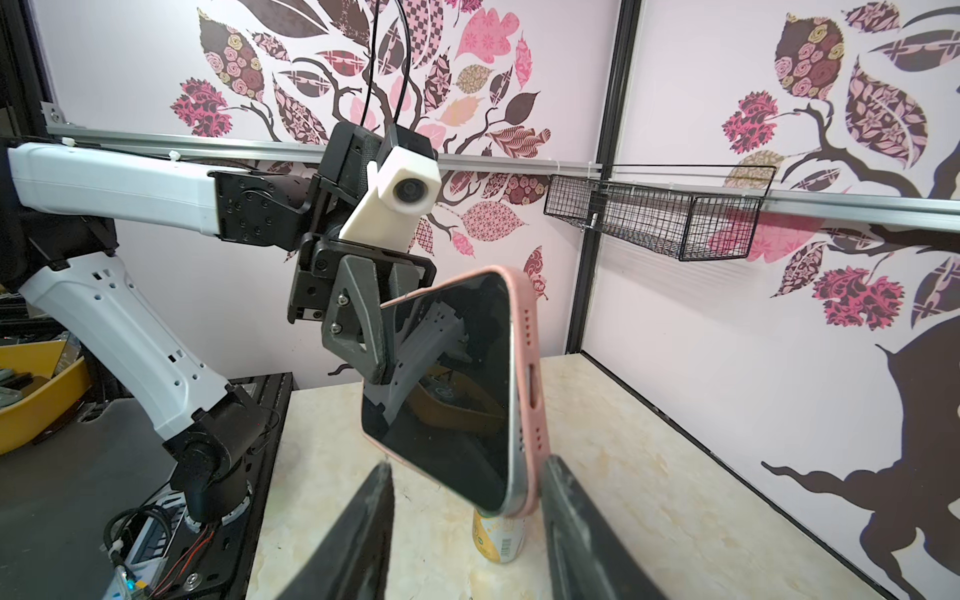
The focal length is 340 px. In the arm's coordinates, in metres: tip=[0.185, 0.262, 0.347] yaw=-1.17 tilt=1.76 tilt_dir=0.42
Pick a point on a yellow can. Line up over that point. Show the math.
Yellow can: at (501, 538)
Going straight down, the gripper lands: below the image
Offset right in the image ≈ 0.073 m
Offset up in the image ≈ 0.220 m
Image right, in the arm's axes = (cos(yaw), sin(yaw)) = (cos(-1.17), sin(-1.17)) = (0.390, -0.921)
Image up, in the arm's axes = (-sin(yaw), cos(yaw)) = (0.921, 0.390)
Move = offset right × image right + offset up × image up = 0.073 × (0.390, -0.921) + 0.220 × (0.921, 0.390) = (0.231, 0.019) m
Target = tip + move = (0.185, 0.262) + (0.231, 0.019) = (0.416, 0.281) m
Length of the move = √(0.231² + 0.019²) = 0.232 m
Lined up before the move (within 0.02 m)? 0.232 ≥ 0.02, so no
